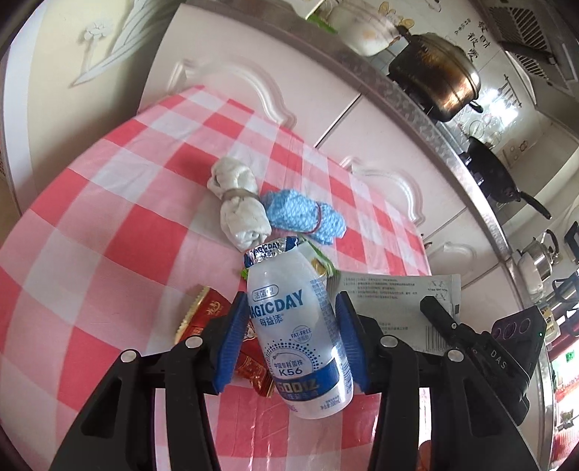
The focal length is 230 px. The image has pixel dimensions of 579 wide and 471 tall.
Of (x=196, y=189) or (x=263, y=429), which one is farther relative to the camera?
(x=196, y=189)

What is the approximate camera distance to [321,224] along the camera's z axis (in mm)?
242

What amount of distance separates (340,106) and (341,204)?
19.2 cm

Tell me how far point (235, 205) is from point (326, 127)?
0.305 m

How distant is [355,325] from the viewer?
0.086 m

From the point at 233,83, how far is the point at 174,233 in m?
0.333

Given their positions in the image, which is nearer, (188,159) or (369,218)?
(188,159)

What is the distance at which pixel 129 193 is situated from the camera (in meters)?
0.167

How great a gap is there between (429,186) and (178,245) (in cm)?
52.7

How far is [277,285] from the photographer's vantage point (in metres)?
0.096

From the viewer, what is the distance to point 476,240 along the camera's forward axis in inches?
22.14

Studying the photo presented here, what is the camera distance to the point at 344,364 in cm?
9.8

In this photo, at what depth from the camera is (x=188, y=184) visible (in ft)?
0.693

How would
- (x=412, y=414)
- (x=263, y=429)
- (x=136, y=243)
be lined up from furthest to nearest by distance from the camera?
(x=136, y=243) → (x=263, y=429) → (x=412, y=414)

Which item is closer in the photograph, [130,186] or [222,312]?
[222,312]

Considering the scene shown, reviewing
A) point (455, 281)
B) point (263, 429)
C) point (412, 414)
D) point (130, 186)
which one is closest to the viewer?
point (412, 414)

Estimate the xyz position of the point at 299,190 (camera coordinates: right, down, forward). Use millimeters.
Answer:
(13, -61, 313)

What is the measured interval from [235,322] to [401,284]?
0.593 feet

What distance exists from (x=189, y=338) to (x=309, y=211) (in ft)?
0.583

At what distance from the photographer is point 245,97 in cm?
37.4

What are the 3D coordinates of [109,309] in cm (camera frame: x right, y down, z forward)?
(-12.1, 4.9, 11.3)

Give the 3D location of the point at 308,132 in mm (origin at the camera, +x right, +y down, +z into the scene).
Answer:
(36, -200, 419)

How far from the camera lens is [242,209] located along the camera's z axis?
0.189 meters
